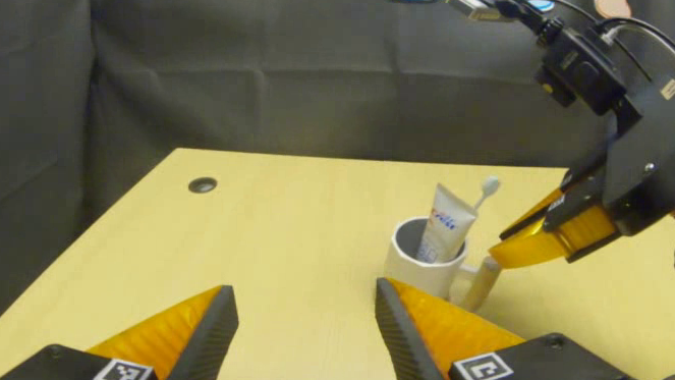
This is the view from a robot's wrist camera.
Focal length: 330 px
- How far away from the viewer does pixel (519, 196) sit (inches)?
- I'd say 23.7 in.
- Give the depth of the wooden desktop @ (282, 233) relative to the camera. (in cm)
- Looks like 50.8 cm.
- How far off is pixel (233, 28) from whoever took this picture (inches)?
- It's about 25.2 in away.
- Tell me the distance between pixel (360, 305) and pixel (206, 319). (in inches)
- It comes to 12.3 in.
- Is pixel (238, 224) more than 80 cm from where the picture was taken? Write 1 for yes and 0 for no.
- 0
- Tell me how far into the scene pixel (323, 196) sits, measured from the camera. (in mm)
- Pixel (323, 196) sits about 603 mm away.
